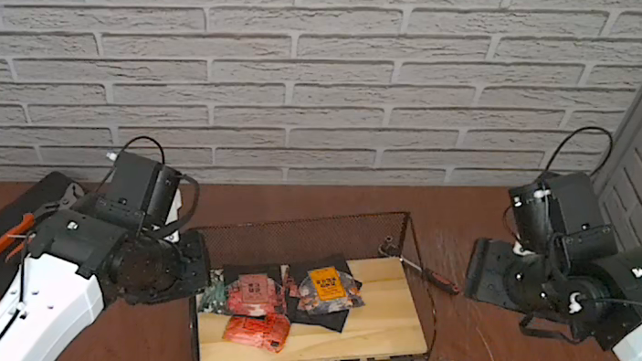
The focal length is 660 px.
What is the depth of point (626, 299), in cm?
48.8
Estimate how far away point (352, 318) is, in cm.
85.2
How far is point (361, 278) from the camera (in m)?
0.889
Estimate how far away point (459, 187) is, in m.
1.237
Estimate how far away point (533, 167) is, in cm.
123.7
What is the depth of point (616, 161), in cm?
118.4
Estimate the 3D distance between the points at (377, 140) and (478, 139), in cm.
18.3
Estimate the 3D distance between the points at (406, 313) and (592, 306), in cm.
36.4
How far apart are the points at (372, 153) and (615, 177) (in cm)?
44.4
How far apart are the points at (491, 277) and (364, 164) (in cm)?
59.3
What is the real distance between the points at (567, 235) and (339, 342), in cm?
34.6
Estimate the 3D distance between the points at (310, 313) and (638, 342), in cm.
41.1
